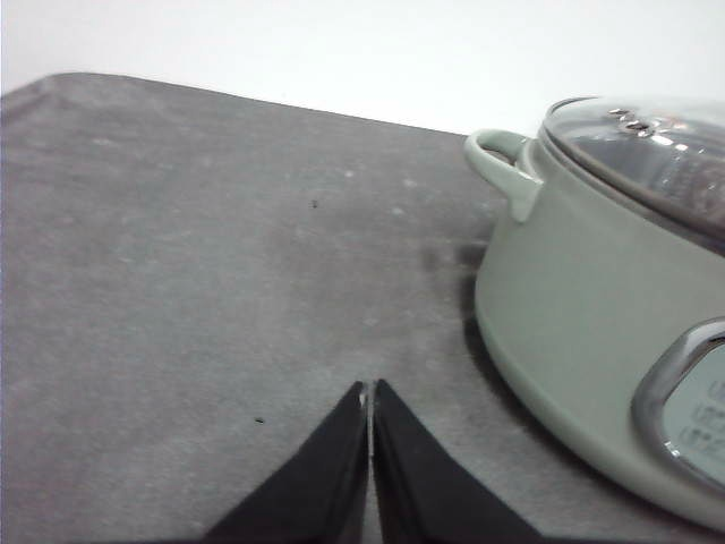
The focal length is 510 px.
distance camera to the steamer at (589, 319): 22.8 cm
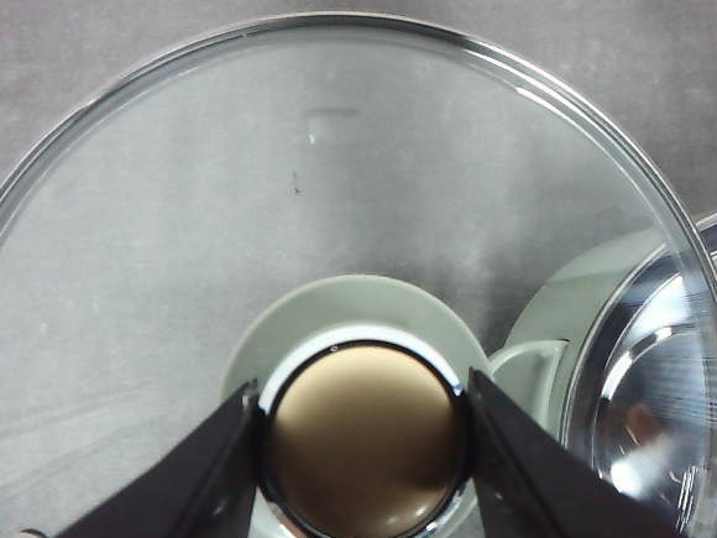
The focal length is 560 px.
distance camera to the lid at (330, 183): 39.3 cm
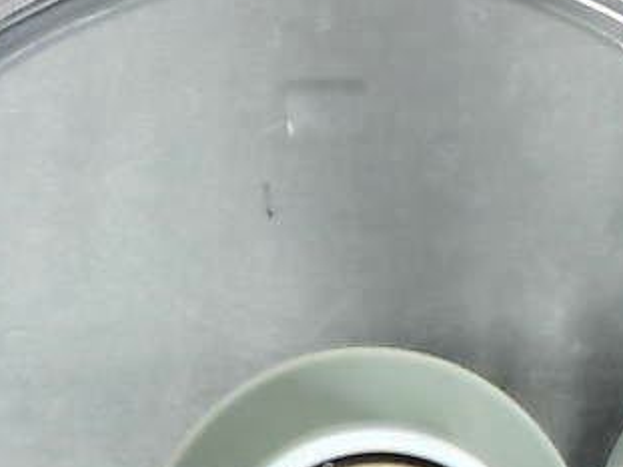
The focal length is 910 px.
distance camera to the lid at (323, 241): 39.2 cm
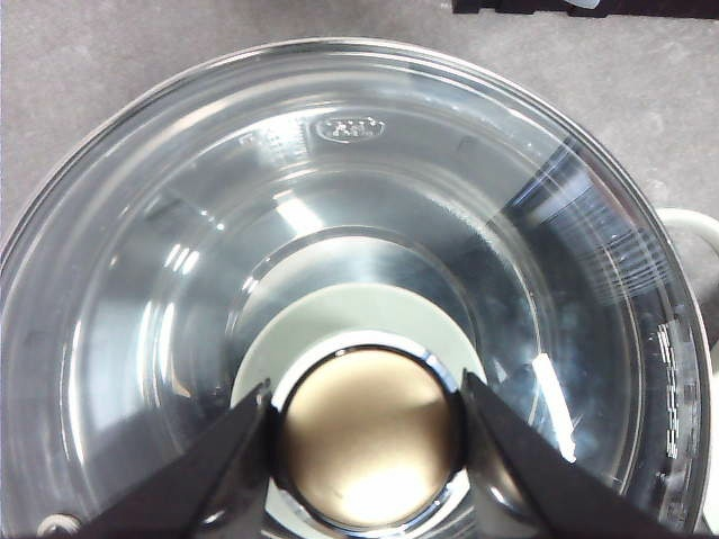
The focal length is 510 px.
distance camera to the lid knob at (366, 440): 9.6 cm
